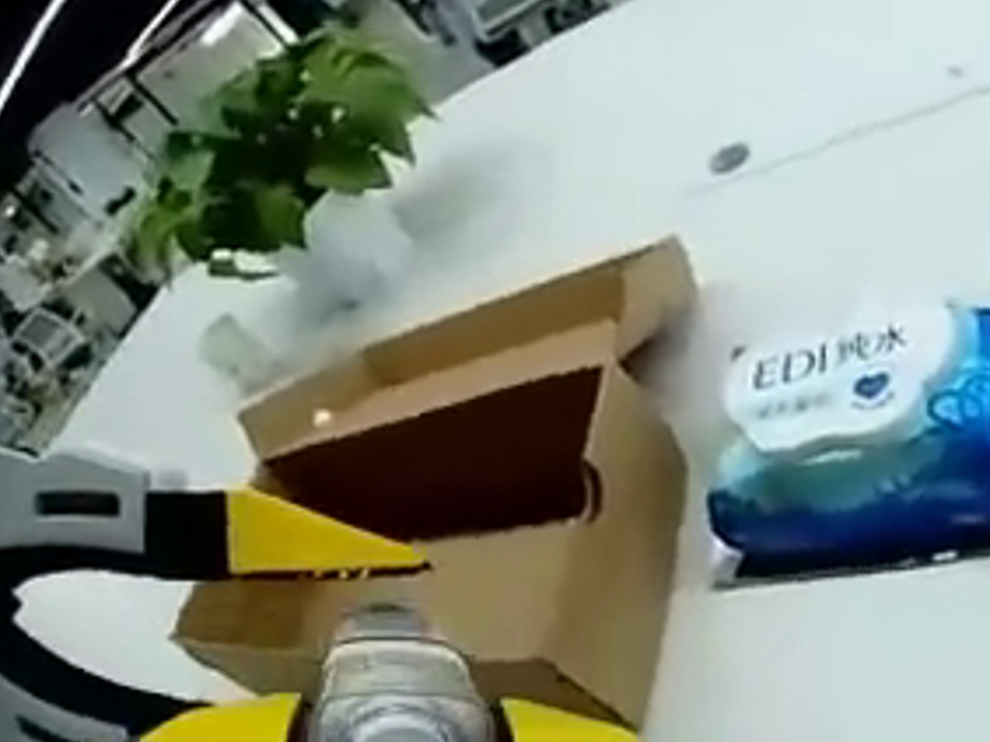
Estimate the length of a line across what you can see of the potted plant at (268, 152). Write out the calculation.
True span ~ 22.7 cm
Endpoints: (178, 130), (385, 182)
Span in the image = sqrt((385 - 178)**2 + (182 - 130)**2) = 213 px
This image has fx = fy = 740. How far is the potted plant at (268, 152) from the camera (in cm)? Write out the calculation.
Depth = focal length * true span / span in the image = 740 * 22.7 / 213 = 78.9 cm
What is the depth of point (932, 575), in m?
0.240
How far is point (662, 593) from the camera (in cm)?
32.4
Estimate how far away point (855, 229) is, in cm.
39.9
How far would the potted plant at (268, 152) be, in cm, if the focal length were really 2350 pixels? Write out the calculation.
Depth = focal length * true span / span in the image = 2350 * 22.7 / 213 = 250.4 cm
